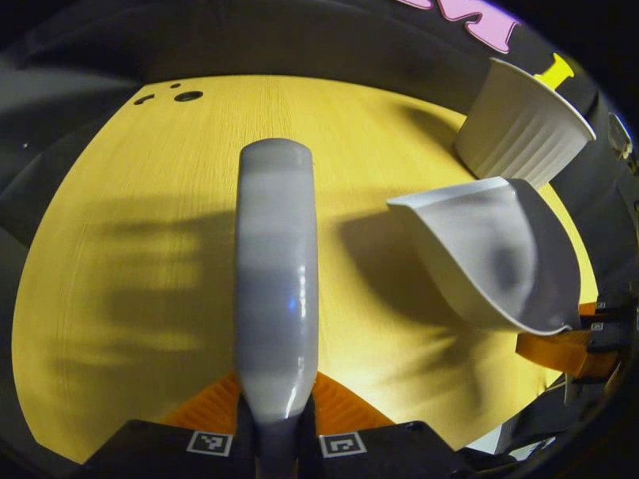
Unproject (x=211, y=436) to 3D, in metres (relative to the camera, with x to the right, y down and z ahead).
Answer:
(-0.033, 0.076, 0.055)

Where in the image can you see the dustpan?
[493, 251]

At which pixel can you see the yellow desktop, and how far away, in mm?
[129,284], 175 mm

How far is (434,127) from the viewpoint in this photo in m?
0.436

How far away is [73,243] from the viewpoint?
0.177 m

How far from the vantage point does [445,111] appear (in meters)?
0.527

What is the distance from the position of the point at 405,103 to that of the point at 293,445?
0.644m

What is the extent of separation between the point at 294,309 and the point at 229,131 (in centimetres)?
30.6

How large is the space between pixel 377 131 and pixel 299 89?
0.615ft

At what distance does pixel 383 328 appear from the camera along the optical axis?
204 mm

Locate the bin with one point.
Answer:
(521,130)

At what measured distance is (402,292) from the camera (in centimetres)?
22.7

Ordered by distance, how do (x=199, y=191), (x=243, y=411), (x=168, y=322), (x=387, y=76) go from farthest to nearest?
(x=387, y=76) → (x=199, y=191) → (x=168, y=322) → (x=243, y=411)

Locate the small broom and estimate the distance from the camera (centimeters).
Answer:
[276,267], 10.8 centimeters

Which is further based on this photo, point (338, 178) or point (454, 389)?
point (338, 178)

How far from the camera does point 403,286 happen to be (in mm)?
230

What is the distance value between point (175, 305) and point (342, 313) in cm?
14.1

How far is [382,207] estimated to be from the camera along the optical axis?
0.277m

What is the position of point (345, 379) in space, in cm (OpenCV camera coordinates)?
(2.5, 12.7, 17.4)

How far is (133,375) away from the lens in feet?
0.442

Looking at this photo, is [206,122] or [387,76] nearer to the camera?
[206,122]
